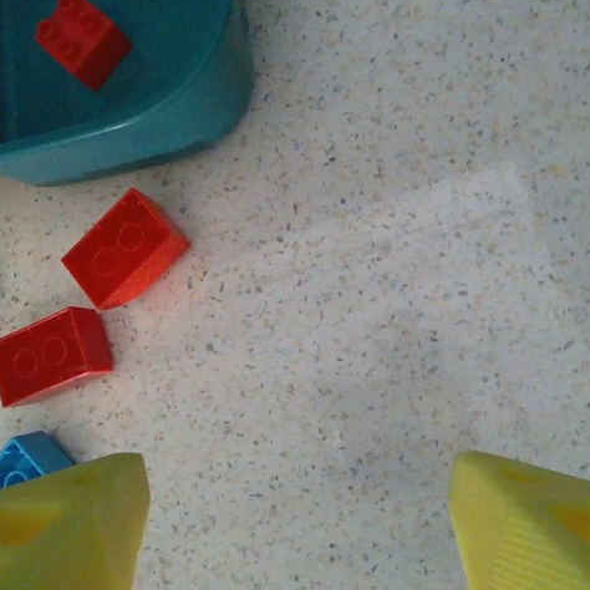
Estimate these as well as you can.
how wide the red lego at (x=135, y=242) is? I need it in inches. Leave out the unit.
1.9
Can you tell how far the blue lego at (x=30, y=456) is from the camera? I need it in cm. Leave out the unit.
21.4
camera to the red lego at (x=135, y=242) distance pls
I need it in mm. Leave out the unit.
215
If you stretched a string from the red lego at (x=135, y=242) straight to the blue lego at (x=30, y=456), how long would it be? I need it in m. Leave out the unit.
0.105
